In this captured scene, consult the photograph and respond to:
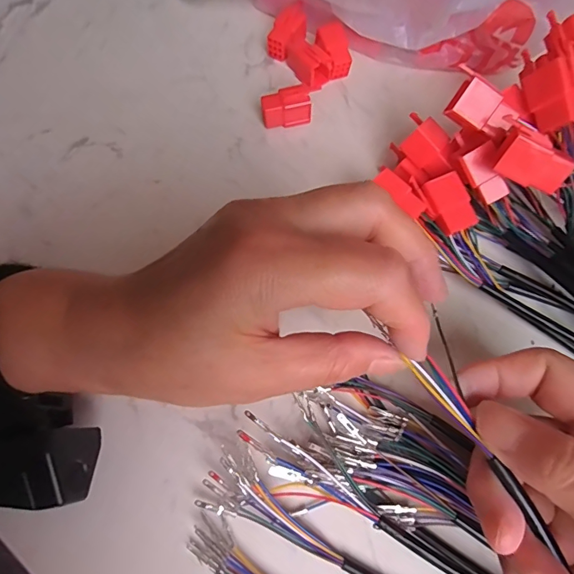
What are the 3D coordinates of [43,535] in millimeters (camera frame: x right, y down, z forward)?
(-108, 110, 185)

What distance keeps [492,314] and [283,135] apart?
16.9 centimetres

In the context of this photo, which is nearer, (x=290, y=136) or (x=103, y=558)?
(x=103, y=558)

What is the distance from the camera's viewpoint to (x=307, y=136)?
0.28m

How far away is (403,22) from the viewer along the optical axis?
263 millimetres

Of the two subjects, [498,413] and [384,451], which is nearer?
[498,413]

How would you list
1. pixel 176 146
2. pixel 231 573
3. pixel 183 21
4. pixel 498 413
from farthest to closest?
pixel 183 21, pixel 176 146, pixel 231 573, pixel 498 413

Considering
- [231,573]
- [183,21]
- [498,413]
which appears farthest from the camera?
[183,21]

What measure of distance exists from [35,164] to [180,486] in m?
0.22

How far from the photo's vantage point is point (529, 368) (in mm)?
161

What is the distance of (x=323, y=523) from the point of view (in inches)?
7.45

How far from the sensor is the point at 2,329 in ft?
0.49

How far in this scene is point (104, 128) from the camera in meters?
0.28

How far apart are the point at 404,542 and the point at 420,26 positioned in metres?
0.28

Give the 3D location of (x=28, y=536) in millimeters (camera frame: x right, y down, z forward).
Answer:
(-113, 109, 183)

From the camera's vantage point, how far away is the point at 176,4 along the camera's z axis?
31.9 centimetres

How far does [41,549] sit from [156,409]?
73 mm

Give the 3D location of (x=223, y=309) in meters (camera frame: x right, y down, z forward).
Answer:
(-0.020, 0.007, 0.131)

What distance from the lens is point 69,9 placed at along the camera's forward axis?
322 mm

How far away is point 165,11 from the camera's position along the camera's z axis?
0.32 m

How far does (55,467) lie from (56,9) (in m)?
0.34

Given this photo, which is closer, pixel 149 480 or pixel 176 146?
pixel 149 480

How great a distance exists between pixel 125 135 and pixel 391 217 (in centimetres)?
20.9
